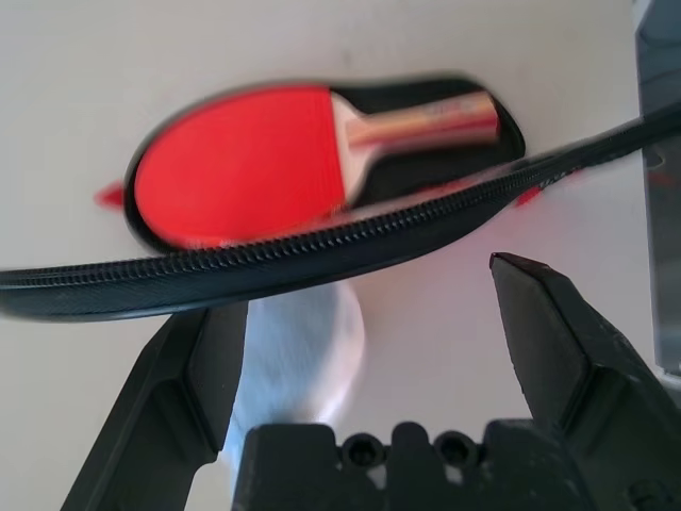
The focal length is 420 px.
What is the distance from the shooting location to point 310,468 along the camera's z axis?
0.06 m

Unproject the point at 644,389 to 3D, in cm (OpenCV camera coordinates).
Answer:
(5.0, 2.2, 6.9)

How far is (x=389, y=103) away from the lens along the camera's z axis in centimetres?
33.5

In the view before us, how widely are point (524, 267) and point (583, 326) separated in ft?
0.08

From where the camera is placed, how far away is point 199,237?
0.28 meters

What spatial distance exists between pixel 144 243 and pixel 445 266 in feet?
0.65

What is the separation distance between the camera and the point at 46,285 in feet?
0.26

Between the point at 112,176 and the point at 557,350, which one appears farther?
the point at 112,176

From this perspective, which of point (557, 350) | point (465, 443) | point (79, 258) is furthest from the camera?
point (79, 258)

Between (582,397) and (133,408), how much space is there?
3.20 inches

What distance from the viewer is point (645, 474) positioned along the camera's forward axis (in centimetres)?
6.6

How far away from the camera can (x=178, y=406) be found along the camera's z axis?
0.266 feet

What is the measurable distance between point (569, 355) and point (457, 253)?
0.18m

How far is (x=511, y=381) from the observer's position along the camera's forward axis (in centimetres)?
21.6

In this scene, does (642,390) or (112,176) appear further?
(112,176)

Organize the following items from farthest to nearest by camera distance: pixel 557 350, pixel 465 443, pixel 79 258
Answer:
1. pixel 79 258
2. pixel 557 350
3. pixel 465 443

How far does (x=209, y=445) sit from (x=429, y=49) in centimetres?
37.6

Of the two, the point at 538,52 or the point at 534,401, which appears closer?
the point at 534,401

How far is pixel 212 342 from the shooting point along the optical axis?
0.10 m

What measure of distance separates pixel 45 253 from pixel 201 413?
0.27 meters

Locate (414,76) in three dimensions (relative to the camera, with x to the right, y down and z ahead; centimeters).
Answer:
(6.2, -15.2, 35.4)

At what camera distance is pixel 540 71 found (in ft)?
1.14

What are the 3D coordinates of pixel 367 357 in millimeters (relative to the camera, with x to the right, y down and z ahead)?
(15, 54, 229)
